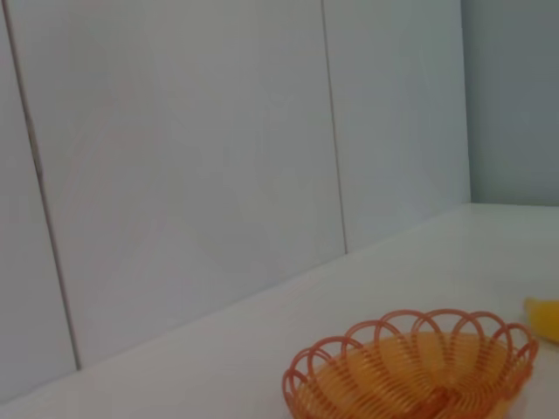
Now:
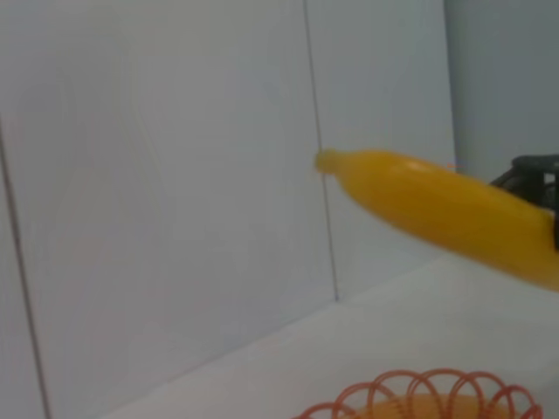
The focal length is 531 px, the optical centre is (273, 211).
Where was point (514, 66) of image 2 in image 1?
[530, 20]
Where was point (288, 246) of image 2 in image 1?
[299, 198]
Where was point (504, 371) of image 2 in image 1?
[505, 316]
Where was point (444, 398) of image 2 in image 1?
[447, 335]
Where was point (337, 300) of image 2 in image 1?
[346, 254]
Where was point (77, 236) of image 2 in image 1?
[98, 183]
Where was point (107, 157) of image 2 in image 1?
[125, 107]
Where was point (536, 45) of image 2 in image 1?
out of view
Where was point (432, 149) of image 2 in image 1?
[444, 104]
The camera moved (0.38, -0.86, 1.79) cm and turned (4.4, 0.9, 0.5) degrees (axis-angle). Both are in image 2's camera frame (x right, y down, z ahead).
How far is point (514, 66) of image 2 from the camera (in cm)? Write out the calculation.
Same point in image 1: (530, 20)
Lens distortion: small
Without the rotation = (530, 20) rotated by (-4.4, -0.9, -0.5) degrees = (512, 64)
Disparity in x = 512 - 514 = -2 px, too small to triangulate
Depth ~ 88.6 cm
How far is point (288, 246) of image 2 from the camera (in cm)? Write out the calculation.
Same point in image 1: (299, 198)
Lens distortion: small
Without the rotation = (299, 198) rotated by (-4.4, -0.9, -0.5) degrees = (291, 239)
Disparity in y = 239 - 246 = -7 px, too small to triangulate
Depth ~ 65.7 cm
